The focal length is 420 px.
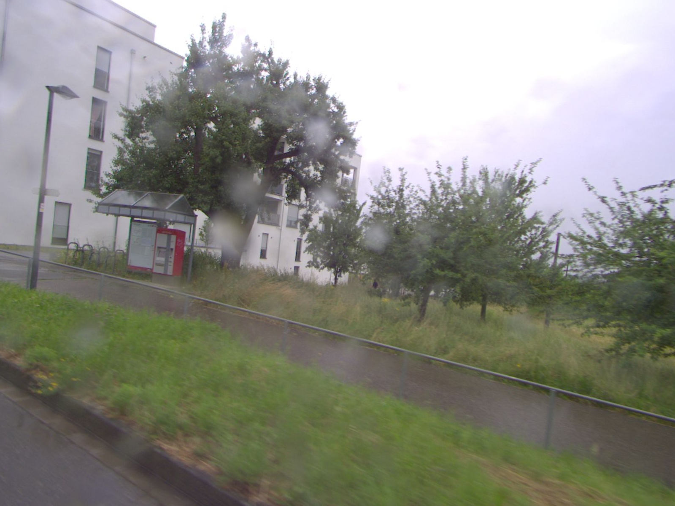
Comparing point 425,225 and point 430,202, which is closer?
point 425,225

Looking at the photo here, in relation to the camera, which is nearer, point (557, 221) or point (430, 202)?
point (430, 202)

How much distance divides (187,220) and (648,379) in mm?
14043

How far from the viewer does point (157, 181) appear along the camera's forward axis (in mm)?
14716

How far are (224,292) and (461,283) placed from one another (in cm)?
753

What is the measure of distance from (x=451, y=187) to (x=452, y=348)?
5.95 metres

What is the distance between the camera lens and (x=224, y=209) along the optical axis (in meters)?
16.6

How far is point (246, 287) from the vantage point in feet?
42.8

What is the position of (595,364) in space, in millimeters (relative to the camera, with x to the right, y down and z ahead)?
(6488, 2703, 10560)

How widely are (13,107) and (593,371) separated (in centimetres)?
2773

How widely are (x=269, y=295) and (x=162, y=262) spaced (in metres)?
4.57

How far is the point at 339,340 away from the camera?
34.6 ft

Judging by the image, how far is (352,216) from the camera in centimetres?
2624

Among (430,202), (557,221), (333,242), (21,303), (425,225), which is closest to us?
(21,303)

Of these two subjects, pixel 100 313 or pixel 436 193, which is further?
pixel 436 193

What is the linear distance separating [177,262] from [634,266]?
14.2 m

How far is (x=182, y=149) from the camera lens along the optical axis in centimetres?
1748

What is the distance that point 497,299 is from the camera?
76.0ft

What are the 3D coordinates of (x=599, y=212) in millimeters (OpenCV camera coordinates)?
(8046, -1177, 12974)

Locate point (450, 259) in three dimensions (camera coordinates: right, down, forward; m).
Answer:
(3.45, 0.18, 12.82)

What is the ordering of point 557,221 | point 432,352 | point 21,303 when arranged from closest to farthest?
point 21,303 → point 432,352 → point 557,221

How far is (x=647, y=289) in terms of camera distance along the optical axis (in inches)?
475

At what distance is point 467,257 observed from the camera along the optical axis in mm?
12997
